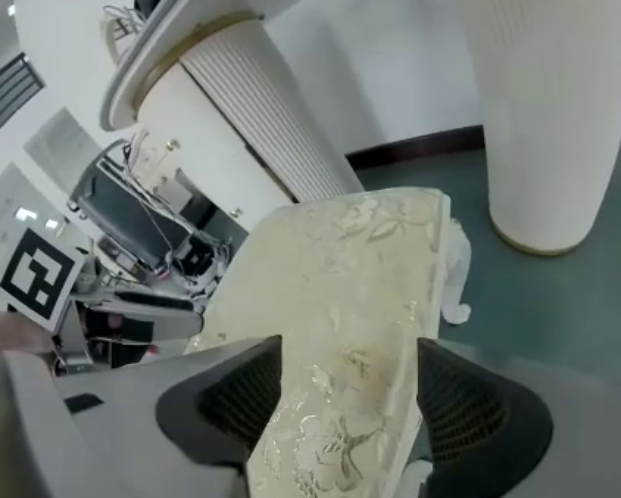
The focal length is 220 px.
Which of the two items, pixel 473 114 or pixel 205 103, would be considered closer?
pixel 205 103

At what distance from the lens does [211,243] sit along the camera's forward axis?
1427mm

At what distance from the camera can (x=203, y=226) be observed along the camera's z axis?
6.599ft

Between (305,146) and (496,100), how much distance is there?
41.9cm

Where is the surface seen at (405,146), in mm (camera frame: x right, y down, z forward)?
(381, -421, 798)

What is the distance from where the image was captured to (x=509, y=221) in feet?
1.237

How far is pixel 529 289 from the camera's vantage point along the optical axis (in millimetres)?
336

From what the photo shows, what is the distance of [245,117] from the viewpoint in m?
0.424

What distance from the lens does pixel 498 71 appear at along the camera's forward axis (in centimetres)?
20.4

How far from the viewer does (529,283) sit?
0.341m

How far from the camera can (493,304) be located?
375 mm

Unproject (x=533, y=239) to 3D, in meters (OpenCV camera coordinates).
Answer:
(0.477, -0.013, 0.338)

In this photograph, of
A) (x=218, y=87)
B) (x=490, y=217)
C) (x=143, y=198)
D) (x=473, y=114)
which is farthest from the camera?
(x=143, y=198)

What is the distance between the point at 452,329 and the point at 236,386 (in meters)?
0.487

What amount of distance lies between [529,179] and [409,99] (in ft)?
1.806

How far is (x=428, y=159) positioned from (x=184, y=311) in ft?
2.978

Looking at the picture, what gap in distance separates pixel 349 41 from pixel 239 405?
35.74 inches

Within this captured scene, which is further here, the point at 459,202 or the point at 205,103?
the point at 459,202

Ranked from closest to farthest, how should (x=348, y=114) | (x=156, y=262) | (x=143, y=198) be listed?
(x=348, y=114), (x=143, y=198), (x=156, y=262)

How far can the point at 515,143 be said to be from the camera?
25.8 cm

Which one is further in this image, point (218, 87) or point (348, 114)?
point (348, 114)

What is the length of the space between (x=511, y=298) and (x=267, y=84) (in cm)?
70.6

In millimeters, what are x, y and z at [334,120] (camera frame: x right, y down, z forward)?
(92, -553, 862)
